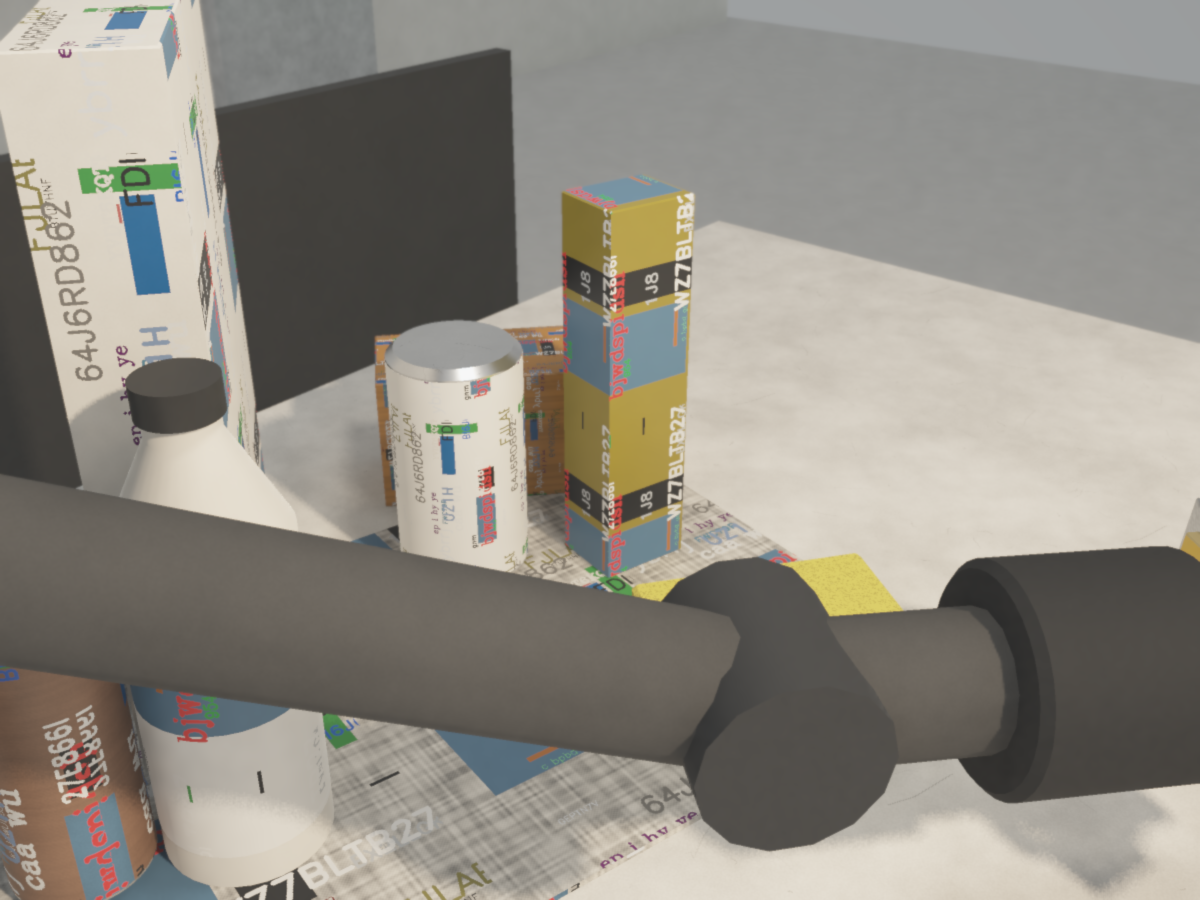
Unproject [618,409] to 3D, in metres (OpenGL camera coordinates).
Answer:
(0.009, 0.019, -0.612)

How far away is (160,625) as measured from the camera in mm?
302

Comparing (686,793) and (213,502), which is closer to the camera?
(213,502)

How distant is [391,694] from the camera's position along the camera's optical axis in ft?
1.061

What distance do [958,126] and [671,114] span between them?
879 millimetres

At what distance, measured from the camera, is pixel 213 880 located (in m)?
0.475

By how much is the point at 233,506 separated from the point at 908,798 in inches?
11.56

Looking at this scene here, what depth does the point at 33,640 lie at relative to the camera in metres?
0.296

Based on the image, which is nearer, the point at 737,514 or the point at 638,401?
the point at 638,401

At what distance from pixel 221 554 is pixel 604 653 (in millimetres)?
102

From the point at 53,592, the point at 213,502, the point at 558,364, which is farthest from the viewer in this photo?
the point at 558,364

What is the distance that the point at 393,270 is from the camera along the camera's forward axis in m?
1.245

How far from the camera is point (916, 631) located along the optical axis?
14.74 inches

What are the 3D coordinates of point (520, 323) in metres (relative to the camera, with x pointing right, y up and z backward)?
(-0.059, 0.095, -0.956)

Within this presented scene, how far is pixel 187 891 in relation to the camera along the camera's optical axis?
474mm

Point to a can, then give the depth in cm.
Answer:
(459,443), 60.2 cm

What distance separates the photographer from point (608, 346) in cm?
59.4

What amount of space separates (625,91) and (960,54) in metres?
1.424
